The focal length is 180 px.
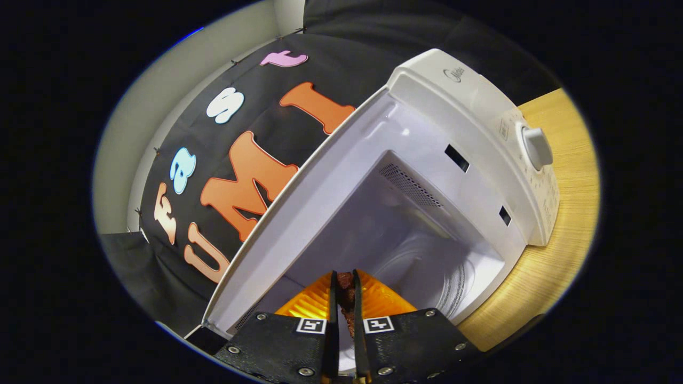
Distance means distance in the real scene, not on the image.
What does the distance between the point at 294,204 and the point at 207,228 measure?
0.713m

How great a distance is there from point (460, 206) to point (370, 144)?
0.245 feet

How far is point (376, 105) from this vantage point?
0.285ft

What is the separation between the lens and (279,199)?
8.8cm

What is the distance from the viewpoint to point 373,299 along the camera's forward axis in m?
0.088

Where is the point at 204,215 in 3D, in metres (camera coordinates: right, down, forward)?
(-0.581, 0.094, 0.539)

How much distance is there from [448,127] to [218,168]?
2.442 ft

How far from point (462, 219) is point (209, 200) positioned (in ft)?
2.532

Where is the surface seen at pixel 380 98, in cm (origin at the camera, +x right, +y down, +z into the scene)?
(2.3, -6.7, 8.6)

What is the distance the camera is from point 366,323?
6.1 cm

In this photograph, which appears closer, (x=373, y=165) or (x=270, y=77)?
(x=373, y=165)

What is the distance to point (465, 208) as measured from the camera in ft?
0.309

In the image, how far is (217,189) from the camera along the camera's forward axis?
54.7 centimetres

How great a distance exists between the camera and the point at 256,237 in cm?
8.8

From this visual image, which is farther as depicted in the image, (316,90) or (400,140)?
(316,90)

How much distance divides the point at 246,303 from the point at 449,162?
6.95 inches

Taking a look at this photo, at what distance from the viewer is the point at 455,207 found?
3.73 inches

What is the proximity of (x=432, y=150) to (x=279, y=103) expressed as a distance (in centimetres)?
68.2

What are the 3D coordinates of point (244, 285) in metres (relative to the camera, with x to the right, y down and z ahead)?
(-0.066, 0.068, 0.085)

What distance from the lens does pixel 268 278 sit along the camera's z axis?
89 millimetres

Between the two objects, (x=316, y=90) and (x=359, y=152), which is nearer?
(x=359, y=152)
